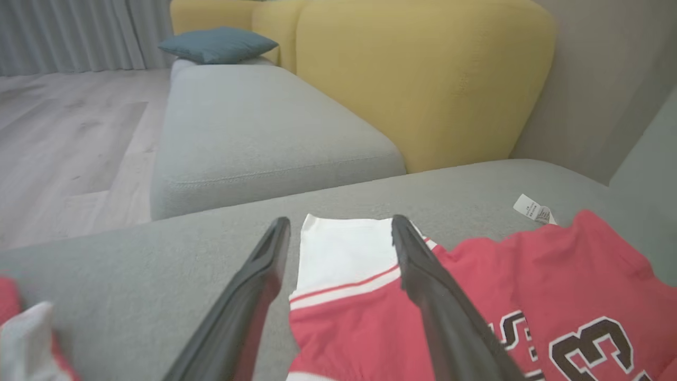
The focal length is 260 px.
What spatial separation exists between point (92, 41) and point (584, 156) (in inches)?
152.27

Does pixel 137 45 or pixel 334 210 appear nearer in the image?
pixel 334 210

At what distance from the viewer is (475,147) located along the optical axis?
2.071ft

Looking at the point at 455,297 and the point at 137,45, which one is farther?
the point at 137,45

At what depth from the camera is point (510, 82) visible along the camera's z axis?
0.556m

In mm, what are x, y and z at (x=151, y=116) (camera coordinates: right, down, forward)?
(-1184, -536, 1601)

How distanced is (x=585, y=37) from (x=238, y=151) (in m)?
0.810

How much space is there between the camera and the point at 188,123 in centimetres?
61.1

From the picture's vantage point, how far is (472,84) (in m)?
0.533

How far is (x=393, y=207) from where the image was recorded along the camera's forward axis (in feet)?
1.179

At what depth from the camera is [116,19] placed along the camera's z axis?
95.72 inches

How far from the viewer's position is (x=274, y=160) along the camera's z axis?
52.0cm

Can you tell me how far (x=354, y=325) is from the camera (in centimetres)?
20.5

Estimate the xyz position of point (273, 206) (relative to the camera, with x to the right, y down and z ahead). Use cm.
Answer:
(-9.0, 0.7, 36.0)

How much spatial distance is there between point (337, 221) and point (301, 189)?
230mm

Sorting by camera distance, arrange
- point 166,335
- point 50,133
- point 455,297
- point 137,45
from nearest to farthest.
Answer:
point 455,297
point 166,335
point 50,133
point 137,45

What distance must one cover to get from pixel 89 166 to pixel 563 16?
170.7 centimetres

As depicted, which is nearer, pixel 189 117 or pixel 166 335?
pixel 166 335

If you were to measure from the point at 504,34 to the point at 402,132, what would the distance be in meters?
0.292

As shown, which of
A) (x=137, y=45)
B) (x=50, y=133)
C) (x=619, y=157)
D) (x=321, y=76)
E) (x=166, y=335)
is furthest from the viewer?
(x=137, y=45)

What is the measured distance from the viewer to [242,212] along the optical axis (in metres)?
0.342

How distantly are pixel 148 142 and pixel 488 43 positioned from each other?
1.504m

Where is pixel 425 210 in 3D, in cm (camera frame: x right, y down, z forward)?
(12.0, 1.3, 35.5)
